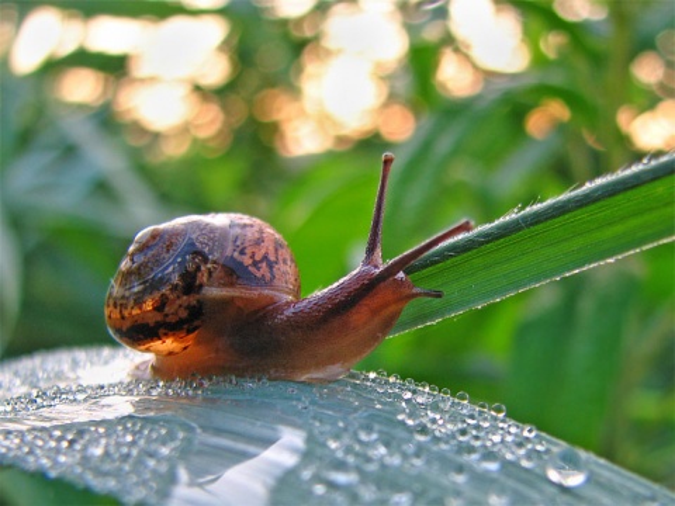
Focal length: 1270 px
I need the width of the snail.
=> about 0.5 inches
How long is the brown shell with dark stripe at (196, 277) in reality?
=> about 0.6 inches
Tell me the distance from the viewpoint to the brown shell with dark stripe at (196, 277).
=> about 4.1 inches
